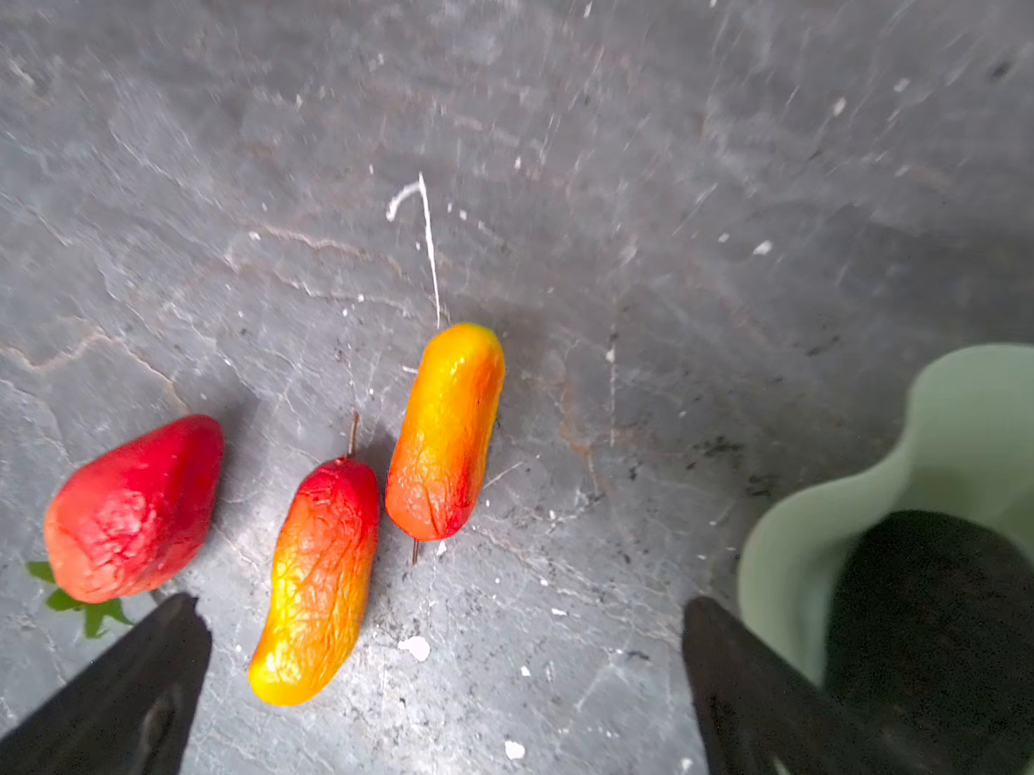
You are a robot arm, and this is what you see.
If the long red-and-yellow fruit at column 452, row 409 should be pushed away from the red strawberry at column 131, row 510, do the fingers go on its left or right side in the camera image? Answer in JSON.

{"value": "left"}

Is the list [the red strawberry at column 131, row 510, the long red-and-yellow fruit at column 452, row 409] already sorted by image x from smallest to largest, with x growing rightward? Answer in JSON.

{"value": "yes"}

